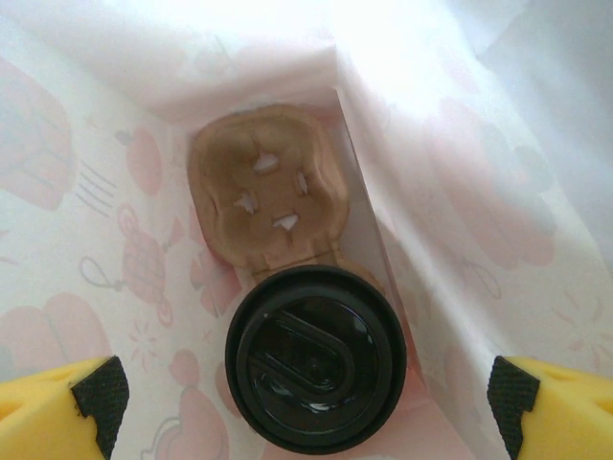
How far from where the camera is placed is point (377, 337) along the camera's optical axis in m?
0.171

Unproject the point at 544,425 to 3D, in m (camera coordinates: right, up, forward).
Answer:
(0.047, -0.038, 0.074)

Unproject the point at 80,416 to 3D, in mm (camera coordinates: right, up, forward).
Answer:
(-47, -38, 77)

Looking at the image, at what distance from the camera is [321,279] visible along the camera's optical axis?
0.180m

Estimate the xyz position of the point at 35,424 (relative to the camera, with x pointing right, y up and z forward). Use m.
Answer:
(-0.047, -0.033, 0.065)

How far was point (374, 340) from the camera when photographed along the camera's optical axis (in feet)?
0.562

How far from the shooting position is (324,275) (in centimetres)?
18.1

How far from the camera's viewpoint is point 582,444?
64mm

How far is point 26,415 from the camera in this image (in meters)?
0.065

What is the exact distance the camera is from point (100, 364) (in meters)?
0.085

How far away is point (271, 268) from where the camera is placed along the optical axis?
259 millimetres

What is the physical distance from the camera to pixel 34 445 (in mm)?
65
